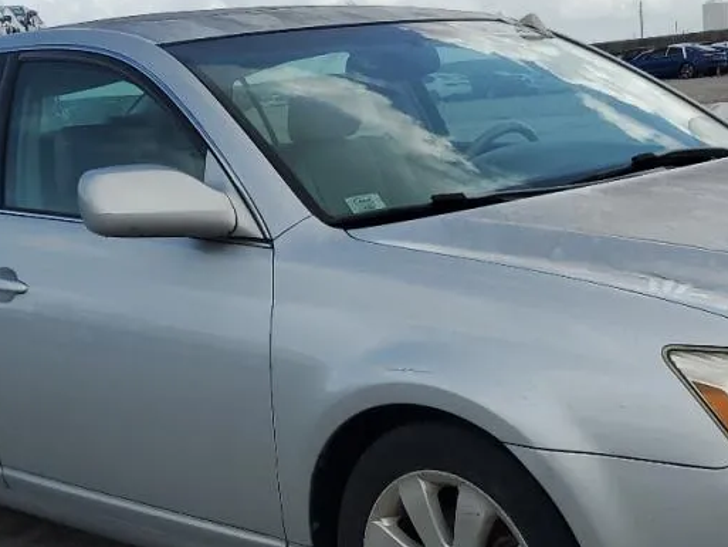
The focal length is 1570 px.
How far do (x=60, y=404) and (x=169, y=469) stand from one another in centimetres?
45

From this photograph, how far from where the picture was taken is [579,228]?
3.30 meters

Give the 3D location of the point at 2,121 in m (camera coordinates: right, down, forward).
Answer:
(-1.01, -0.42, 4.54)

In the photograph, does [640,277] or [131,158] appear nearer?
[640,277]

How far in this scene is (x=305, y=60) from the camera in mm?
4112

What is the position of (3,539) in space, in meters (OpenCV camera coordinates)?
(-1.17, 0.86, 5.12)

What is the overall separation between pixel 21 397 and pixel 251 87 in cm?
105

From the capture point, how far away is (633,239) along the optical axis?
318 cm

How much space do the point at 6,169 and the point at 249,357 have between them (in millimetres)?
1310

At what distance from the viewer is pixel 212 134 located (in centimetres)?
378

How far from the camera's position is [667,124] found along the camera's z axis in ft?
14.4

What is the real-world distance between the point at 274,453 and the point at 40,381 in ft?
3.08

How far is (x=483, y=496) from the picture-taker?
302cm

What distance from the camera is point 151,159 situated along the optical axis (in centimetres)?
398

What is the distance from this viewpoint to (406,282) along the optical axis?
3.23 meters

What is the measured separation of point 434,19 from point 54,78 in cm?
109

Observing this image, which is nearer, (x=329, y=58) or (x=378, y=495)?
(x=378, y=495)

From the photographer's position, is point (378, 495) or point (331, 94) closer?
point (378, 495)

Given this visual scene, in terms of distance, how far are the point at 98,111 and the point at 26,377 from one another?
72 centimetres

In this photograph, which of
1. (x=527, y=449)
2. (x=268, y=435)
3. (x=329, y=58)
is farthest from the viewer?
(x=329, y=58)

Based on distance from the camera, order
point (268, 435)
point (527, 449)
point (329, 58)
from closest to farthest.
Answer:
point (527, 449), point (268, 435), point (329, 58)

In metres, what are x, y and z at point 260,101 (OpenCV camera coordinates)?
(-0.25, -0.41, 3.88)

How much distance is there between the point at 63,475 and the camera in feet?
13.6
